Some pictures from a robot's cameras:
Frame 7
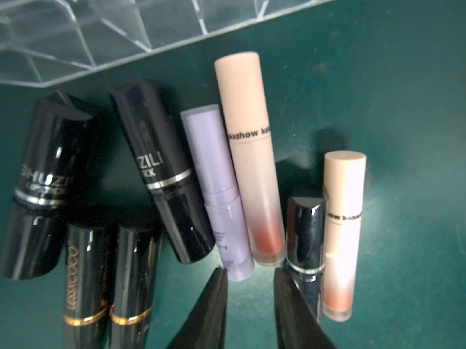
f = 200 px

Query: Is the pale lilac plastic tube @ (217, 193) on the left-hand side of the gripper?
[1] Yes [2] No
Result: 1
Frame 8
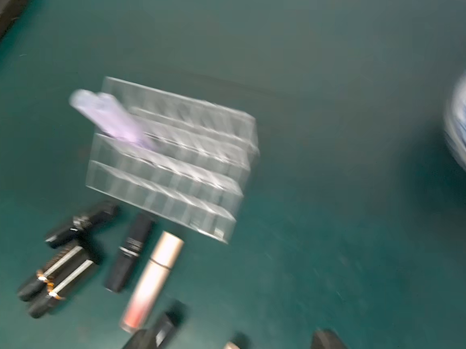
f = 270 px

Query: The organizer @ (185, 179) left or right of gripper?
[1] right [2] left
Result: 2
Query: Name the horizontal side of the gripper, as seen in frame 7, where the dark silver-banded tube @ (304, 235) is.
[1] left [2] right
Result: 2
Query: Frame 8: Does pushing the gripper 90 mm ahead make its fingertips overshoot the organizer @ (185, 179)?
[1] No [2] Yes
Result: 1
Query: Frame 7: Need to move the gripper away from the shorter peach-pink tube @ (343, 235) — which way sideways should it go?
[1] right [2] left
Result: 2
